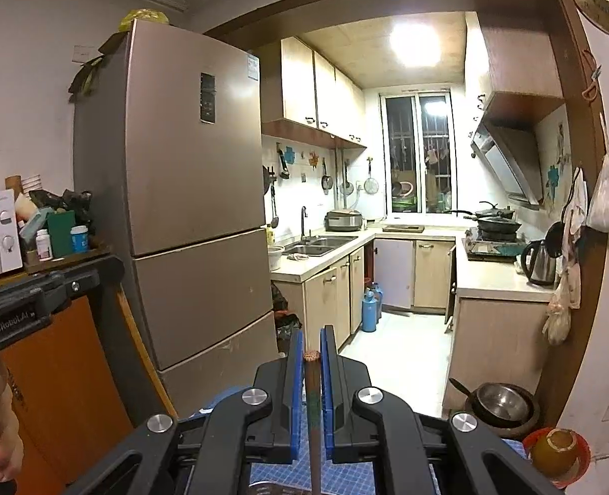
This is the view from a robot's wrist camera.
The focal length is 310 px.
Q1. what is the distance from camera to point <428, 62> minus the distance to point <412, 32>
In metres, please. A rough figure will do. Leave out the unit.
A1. 0.5

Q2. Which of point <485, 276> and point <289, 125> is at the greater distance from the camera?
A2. point <289, 125>

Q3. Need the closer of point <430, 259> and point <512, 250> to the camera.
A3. point <512, 250>

